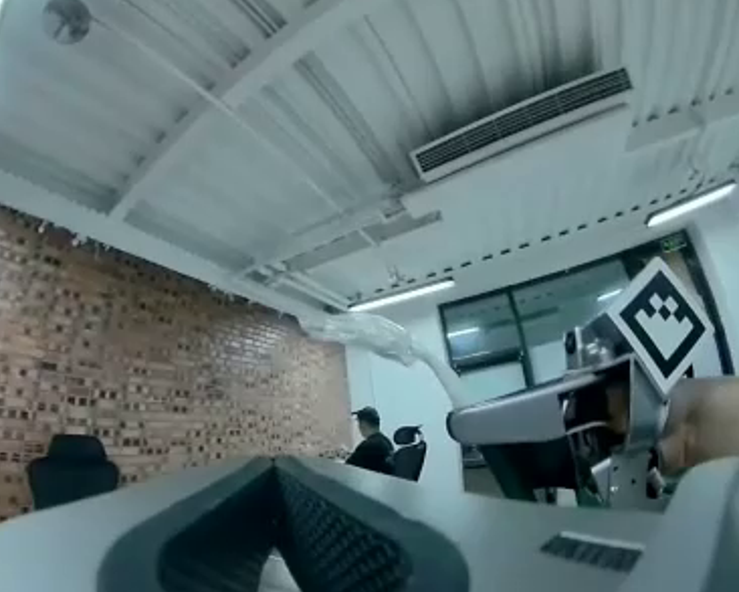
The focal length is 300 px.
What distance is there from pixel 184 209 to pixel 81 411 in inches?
80.51

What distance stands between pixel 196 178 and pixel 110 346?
63.60 inches

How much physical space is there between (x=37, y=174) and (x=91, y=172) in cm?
54.3

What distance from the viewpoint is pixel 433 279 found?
480.1 centimetres

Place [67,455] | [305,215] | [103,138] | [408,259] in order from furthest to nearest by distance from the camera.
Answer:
1. [408,259]
2. [305,215]
3. [103,138]
4. [67,455]

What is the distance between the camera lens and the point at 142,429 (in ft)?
5.922

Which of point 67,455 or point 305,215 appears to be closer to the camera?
point 67,455

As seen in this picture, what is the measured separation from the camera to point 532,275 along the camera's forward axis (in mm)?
4767

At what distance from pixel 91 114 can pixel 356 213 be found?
2374mm

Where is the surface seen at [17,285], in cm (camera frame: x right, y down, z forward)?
(-236.4, -9.0, 119.1)

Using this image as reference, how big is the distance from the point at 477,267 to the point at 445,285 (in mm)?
911

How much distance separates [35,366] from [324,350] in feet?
12.323

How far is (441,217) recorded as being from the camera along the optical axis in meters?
3.264

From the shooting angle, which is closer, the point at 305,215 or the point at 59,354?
the point at 59,354

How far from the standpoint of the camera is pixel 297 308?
4.189 metres

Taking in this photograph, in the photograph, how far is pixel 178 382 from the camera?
88.60 inches

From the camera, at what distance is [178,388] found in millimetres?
2234

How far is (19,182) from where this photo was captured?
50.67 inches

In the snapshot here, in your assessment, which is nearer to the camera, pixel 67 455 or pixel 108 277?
pixel 67 455

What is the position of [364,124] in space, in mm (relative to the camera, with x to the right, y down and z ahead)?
(13, -1297, 2177)

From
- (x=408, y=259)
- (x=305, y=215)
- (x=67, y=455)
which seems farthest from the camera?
(x=408, y=259)

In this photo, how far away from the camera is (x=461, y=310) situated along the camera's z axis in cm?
507.4

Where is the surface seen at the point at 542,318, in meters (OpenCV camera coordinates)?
(2.651, 0.322, 4.645)
